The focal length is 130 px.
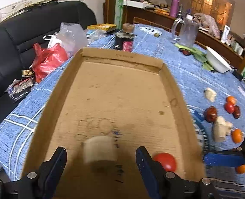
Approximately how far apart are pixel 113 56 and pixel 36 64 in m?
0.553

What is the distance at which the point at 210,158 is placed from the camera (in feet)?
0.381

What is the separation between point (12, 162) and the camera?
0.380 ft

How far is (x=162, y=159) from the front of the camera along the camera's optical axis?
5.64 inches

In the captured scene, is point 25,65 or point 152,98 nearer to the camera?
point 152,98

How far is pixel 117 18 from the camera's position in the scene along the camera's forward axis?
1.411 metres

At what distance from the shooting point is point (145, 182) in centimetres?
8.3

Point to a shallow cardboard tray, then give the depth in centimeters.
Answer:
(125, 89), 25.2 centimeters

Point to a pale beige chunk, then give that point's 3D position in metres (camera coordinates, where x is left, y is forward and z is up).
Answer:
(100, 148), at (0.022, 0.125, -0.049)

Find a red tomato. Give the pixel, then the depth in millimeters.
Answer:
[165,161], 139 millimeters

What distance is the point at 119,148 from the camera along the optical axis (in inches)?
6.44

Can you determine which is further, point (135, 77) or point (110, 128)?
point (135, 77)

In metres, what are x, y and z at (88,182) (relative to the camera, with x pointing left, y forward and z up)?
(0.035, 0.124, -0.094)

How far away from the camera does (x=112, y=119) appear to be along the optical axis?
0.640ft

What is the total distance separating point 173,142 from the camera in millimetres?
189

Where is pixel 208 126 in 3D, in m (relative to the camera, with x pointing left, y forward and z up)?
(-0.186, 0.234, -0.051)

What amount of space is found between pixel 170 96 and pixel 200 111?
0.281 feet

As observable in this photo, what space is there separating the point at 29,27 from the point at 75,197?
1088mm

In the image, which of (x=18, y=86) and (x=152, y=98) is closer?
(x=152, y=98)

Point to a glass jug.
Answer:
(185, 31)

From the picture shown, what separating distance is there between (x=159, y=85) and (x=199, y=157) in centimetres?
18.3
